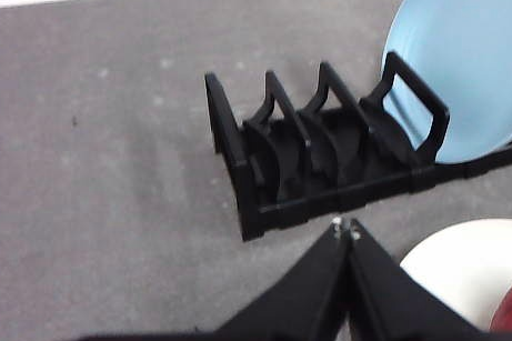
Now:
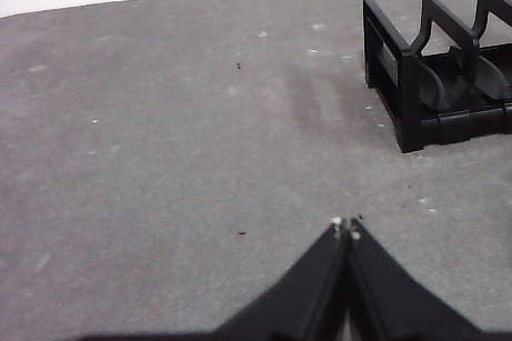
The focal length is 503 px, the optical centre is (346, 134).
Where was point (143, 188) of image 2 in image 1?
out of view
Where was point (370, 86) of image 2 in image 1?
[217, 152]
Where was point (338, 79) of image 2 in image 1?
[184, 141]
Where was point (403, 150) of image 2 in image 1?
[244, 238]
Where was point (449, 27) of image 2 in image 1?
[287, 115]
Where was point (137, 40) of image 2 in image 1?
out of view
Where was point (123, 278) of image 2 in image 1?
out of view
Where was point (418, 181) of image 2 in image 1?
[255, 278]
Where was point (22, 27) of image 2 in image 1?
out of view
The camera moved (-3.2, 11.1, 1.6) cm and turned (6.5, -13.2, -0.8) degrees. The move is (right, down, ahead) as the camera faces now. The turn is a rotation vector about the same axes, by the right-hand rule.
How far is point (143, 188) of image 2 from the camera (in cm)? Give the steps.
Match in image 1: out of view, so can't triangulate
Estimated depth: about 34.5 cm
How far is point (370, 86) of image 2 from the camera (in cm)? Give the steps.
Match in image 1: (217, 152)
Lens distortion: small
Corrected for the turn = (217, 152) rotated by (-6.5, 13.2, 0.8) degrees = (334, 207)
Disparity in y = 207 - 86 = 121 px
Pixels from centre = 207 - 134 = 73 px
Depth = (focal length * move down - pixels from centre * move ahead) / disparity = (503 * 11.1 - 73 * 1.6) / 121 = (5583.3 - 116.8) / 121 = 5466.5 / 121 = 45.2 cm
